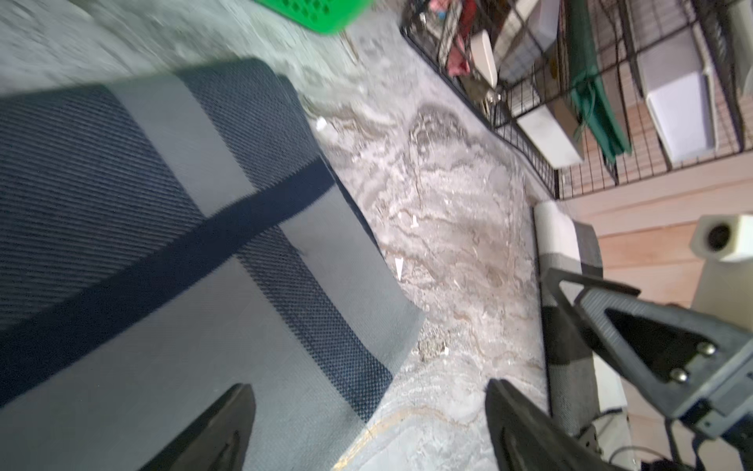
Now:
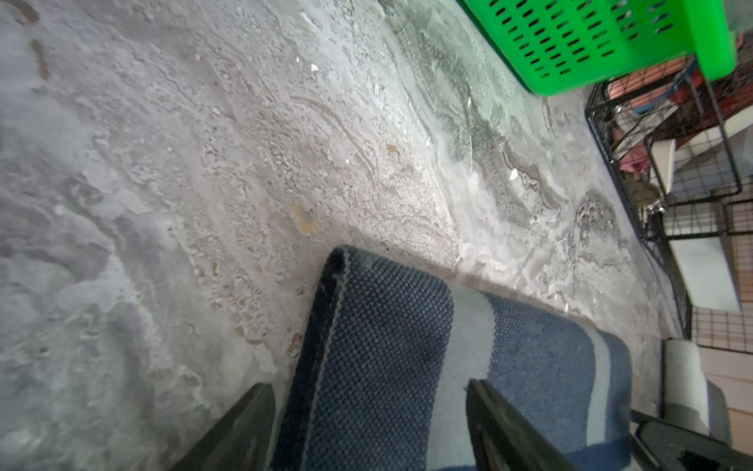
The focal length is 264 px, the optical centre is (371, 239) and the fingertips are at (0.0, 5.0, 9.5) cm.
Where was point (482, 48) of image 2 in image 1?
[242, 8]
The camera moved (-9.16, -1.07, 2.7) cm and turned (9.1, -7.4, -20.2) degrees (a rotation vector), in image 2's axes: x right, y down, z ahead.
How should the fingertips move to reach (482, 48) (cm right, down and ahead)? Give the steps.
Match in image 1: (242, 8)
Lens distortion: small
Without the rotation = (242, 8) rotated by (-9.1, 7.4, 20.2) degrees = (360, 59)
Parallax in x = 360 - 482 = -122 px
Pixels from centre = 360 - 371 = -11 px
Depth = (focal length * move right - pixels from centre * move ahead) / parallax = (264 * (-9.16) - (-11) * 2.7) / (-122) = (-2418.24 - (-29.7)) / (-122) = -2388.54 / (-122) = 19.6 cm
Right of the camera ~ 8.3 cm
Down from the camera ~ -13.3 cm
From the fingertips = (right, down, depth) - fingertips = (8.3, -13.3, 19.6) - (0.0, 5.0, 9.5) = (8.3, -18.3, 10.1) cm
Would the fingertips close on that exact spot? no
